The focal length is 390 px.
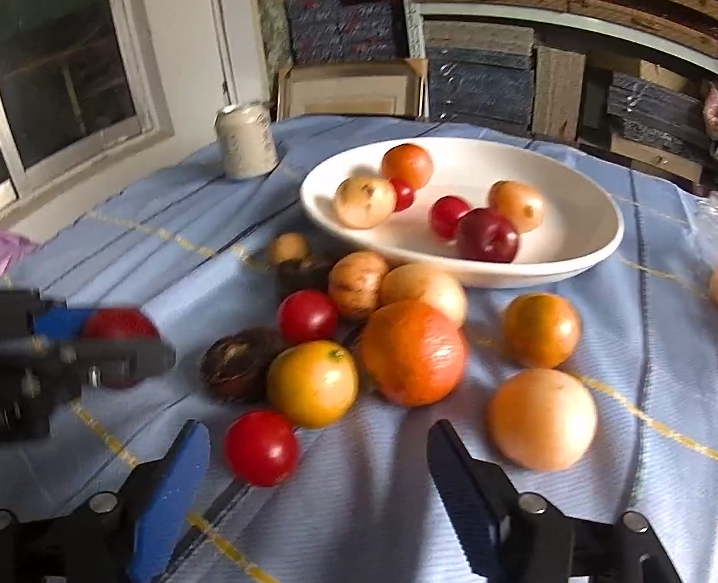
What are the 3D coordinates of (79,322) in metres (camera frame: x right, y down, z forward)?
(-0.133, 0.012, 0.149)

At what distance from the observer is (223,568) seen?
0.111 m

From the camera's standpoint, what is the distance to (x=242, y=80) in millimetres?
1426

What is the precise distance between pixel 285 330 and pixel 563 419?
5.36 inches

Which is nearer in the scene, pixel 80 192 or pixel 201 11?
pixel 80 192

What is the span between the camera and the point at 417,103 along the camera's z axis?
50.15 inches

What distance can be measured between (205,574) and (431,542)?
0.087 m

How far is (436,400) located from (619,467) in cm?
9.6

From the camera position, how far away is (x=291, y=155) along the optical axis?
1.550 ft

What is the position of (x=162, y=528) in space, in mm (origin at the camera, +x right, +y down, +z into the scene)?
(-44, 53, 67)

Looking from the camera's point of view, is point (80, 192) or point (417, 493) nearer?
point (417, 493)

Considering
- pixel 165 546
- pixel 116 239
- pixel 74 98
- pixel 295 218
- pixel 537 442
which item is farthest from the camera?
pixel 74 98

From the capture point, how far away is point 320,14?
4.474ft

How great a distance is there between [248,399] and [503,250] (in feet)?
0.532

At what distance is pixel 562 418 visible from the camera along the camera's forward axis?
0.418 feet

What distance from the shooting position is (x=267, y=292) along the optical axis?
0.248 m

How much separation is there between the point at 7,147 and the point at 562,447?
1471mm

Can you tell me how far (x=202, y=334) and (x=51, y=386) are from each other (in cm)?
12.7

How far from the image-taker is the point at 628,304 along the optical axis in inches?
8.54

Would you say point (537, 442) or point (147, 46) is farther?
point (147, 46)

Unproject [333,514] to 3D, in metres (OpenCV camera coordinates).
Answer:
(-0.008, 0.085, 0.129)

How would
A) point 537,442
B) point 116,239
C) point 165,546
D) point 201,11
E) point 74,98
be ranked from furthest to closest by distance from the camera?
point 201,11
point 74,98
point 116,239
point 537,442
point 165,546

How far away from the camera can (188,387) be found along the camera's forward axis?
0.185m
